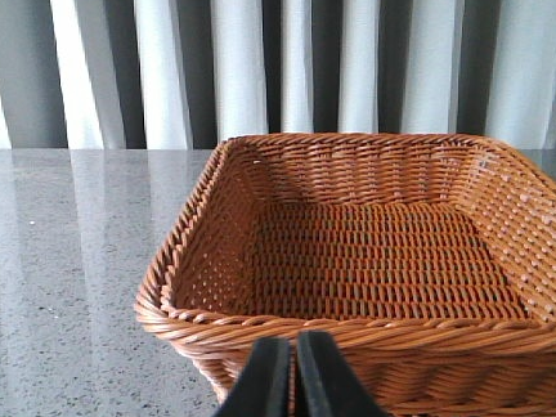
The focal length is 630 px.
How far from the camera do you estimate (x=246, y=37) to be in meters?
0.73

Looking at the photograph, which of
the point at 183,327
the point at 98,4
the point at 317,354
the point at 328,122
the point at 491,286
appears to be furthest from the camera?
the point at 328,122

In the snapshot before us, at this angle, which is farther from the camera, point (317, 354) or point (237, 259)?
point (237, 259)

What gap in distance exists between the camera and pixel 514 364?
0.26m

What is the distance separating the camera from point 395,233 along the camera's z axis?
491 millimetres

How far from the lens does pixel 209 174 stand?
44.8 centimetres

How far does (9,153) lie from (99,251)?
1.100 ft

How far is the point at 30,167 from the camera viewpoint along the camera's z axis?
70.3 cm

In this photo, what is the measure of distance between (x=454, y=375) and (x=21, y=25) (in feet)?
2.17

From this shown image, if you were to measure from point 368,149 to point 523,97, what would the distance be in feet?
1.01

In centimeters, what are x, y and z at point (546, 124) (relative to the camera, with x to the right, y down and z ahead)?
(32.7, -10.3, 75.9)

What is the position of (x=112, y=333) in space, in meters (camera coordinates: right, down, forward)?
(-0.098, 0.075, 0.381)

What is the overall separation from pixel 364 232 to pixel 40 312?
240mm

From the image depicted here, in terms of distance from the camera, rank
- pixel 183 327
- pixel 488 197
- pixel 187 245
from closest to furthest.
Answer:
pixel 183 327 < pixel 187 245 < pixel 488 197

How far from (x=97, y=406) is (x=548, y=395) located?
0.709 ft

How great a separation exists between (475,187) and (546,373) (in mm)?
275

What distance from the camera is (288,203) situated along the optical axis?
0.56 metres

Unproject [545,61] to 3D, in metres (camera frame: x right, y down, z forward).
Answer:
(0.311, -0.172, 0.728)

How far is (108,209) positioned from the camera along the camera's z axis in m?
0.58

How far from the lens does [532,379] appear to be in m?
0.27

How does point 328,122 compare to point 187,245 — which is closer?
point 187,245

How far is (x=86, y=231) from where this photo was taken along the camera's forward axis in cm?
53.3

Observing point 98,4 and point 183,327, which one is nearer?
point 183,327
